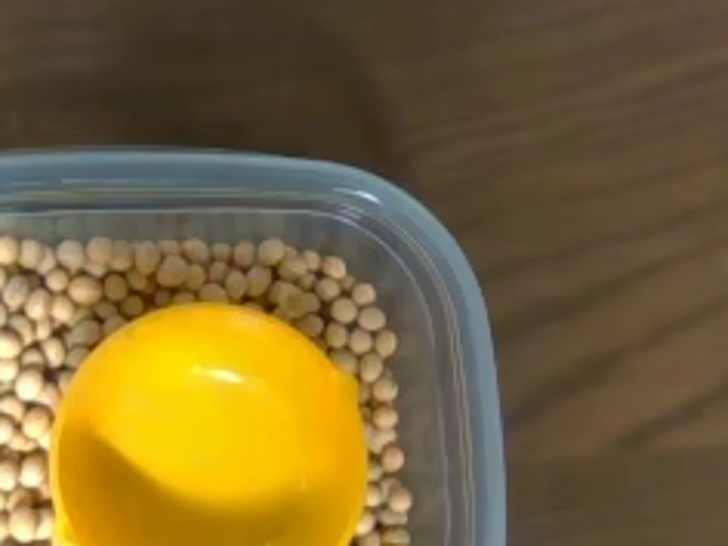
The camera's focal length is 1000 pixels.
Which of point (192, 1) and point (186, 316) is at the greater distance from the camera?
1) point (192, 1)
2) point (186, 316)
1) point (192, 1)
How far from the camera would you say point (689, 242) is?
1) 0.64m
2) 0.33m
2) 0.33m
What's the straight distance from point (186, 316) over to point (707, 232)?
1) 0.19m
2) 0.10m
1) 0.19m
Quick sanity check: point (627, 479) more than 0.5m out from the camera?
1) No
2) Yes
1) No
